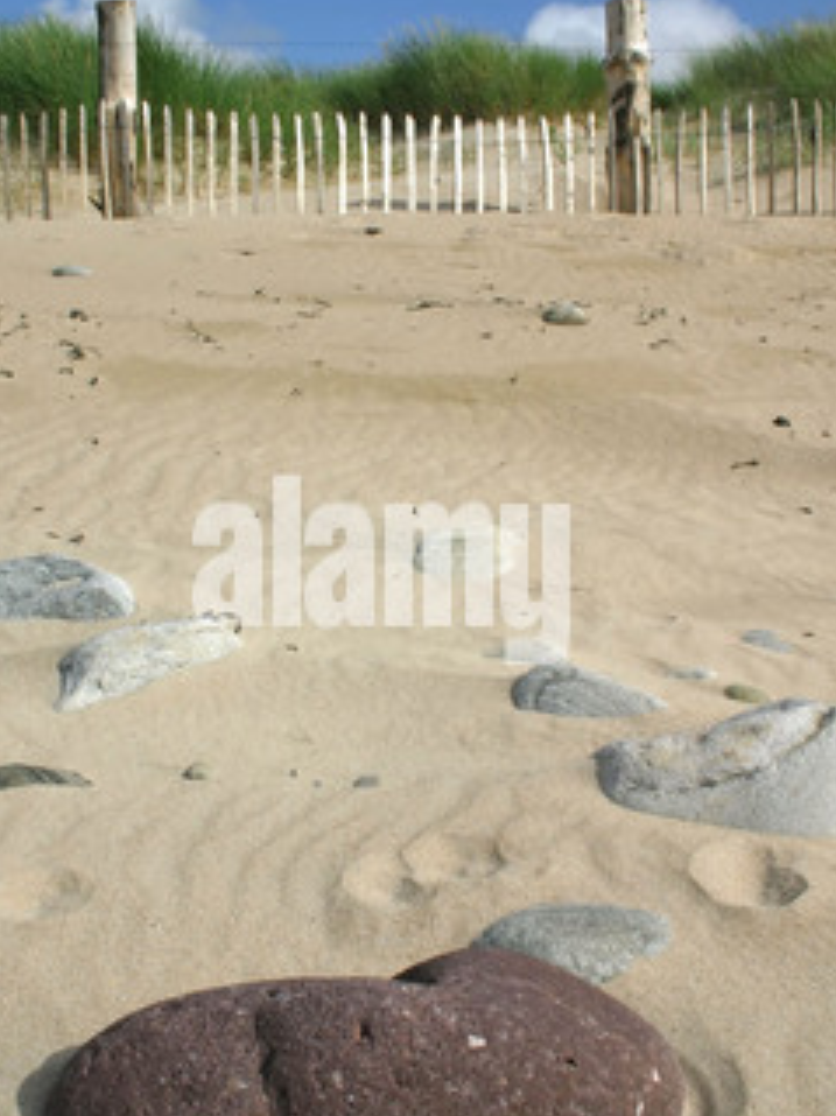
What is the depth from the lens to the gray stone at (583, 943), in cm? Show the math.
Edge pixels: (491, 924), (655, 953)
True span across the line of sight ≈ 32.9 cm
Apparent span = √((655 − 491)² + (953 − 924)²) = 167 px
Focal length ≈ 1500 px
Depth = focal length × true span / apparent span = 1500 × 32.9 / 167 = 295.5 cm
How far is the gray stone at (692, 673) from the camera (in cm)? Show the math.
Edge pixels: (664, 671), (716, 676)
True span across the line of sight ≈ 15.4 cm
Apparent span = √((716 − 664)² + (676 − 671)²) = 52 px
Depth = focal length × true span / apparent span = 1500 × 15.4 / 52 = 444.2 cm
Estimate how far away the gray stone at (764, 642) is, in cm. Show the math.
Edge pixels: (742, 633), (794, 647)
True span across the line of sight ≈ 17.2 cm
Apparent span = √((794 − 742)² + (647 − 633)²) = 54 px
Depth = focal length × true span / apparent span = 1500 × 17.2 / 54 = 477.8 cm
